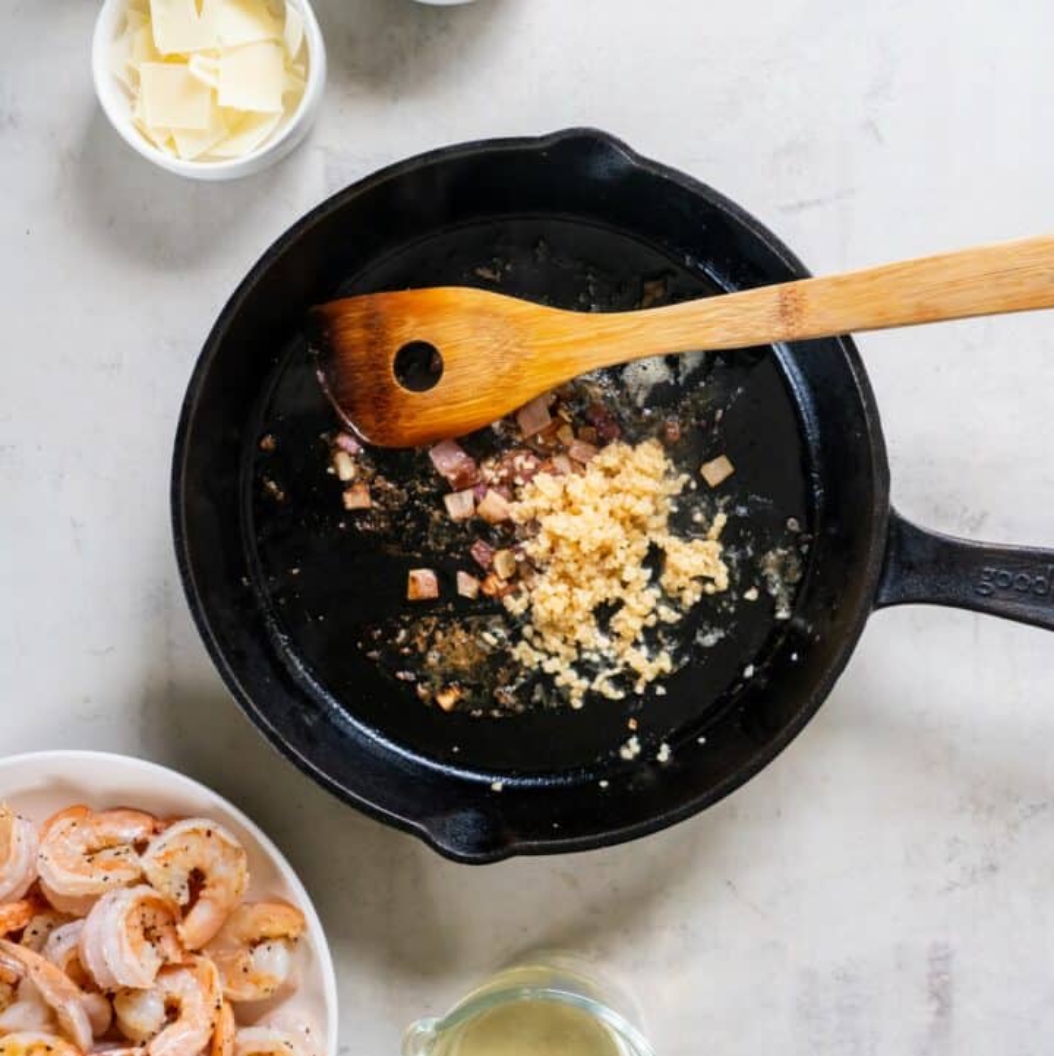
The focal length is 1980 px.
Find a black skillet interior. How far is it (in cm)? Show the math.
Position in the image: (356, 583)
Opposite edges: (297, 226), (742, 776)
Apparent size = sqrt((742 - 297)^2 + (776 - 226)^2) = 707 px
Real size ≈ 26.0 cm
Depth = focal length * real size / apparent size = 1980 * 26.0 / 707 = 72.8 cm
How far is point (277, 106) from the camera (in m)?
0.713
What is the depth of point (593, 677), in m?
0.726
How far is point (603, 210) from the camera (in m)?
0.730
